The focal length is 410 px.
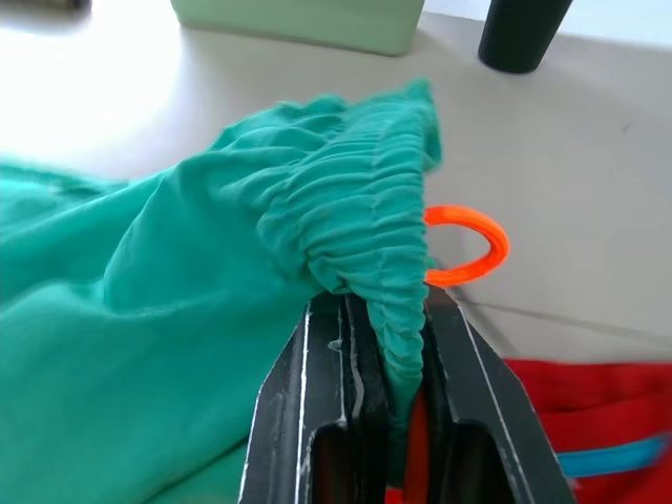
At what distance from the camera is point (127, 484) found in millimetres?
92

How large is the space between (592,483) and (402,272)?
6.43 inches

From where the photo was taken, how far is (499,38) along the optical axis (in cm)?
37.4

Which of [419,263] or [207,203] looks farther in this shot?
[207,203]

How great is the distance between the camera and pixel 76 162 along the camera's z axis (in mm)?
276

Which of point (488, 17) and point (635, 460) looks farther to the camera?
point (488, 17)

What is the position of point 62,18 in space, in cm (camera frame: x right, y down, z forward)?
(-27.2, -22.9, 39.5)

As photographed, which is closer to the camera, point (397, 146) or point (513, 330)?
point (397, 146)

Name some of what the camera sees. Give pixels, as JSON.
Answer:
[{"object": "orange drawstring", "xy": [498, 246]}]

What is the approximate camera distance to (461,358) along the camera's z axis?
6.2 cm

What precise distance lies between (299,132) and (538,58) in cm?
38.0

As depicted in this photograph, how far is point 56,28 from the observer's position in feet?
1.258

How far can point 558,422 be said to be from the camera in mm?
179

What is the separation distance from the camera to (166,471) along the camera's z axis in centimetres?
9.1

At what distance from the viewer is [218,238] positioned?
0.103 metres

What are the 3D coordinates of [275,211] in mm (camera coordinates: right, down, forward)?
(-13, -8, 84)
